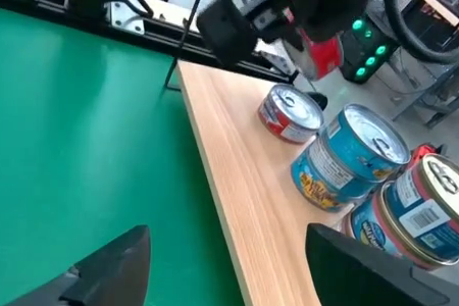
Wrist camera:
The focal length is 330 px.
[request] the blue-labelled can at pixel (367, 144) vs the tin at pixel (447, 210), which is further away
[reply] the blue-labelled can
